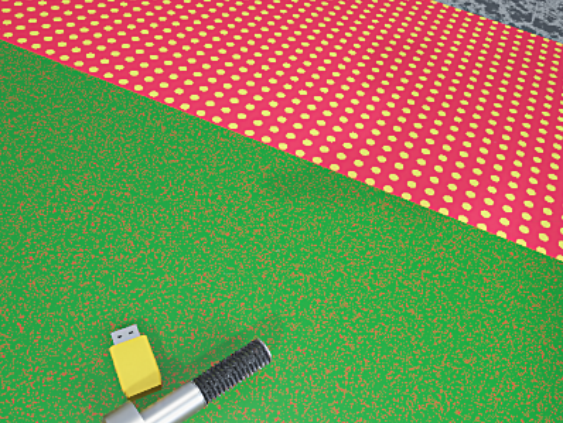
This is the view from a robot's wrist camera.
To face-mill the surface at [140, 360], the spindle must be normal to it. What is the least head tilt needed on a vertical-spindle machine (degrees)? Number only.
0
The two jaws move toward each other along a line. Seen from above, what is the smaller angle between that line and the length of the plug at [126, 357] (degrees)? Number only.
63
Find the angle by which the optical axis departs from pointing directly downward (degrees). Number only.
42
